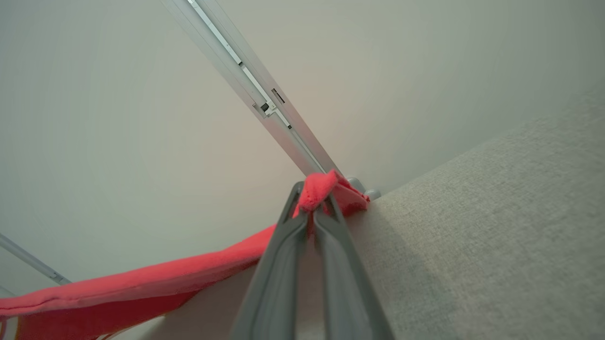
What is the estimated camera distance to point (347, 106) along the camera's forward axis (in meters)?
0.43

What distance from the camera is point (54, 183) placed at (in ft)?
1.76

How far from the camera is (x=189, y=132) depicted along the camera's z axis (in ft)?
1.49

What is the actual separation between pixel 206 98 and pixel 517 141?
0.43 m

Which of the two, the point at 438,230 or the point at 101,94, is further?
the point at 101,94

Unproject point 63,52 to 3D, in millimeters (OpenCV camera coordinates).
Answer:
(-417, -205, 383)

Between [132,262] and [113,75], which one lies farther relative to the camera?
[132,262]

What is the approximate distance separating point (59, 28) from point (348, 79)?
49.8 cm

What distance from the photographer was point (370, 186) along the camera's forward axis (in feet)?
1.69

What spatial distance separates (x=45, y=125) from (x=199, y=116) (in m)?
0.34

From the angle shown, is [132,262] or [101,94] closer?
[101,94]

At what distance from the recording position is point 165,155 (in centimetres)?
47.8

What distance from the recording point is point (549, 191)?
0.12 meters

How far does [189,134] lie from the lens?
45.6 cm

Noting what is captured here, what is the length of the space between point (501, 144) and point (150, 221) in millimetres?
680

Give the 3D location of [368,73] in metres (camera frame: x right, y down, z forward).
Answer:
(0.114, -0.164, 0.397)

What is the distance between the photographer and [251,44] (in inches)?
15.49
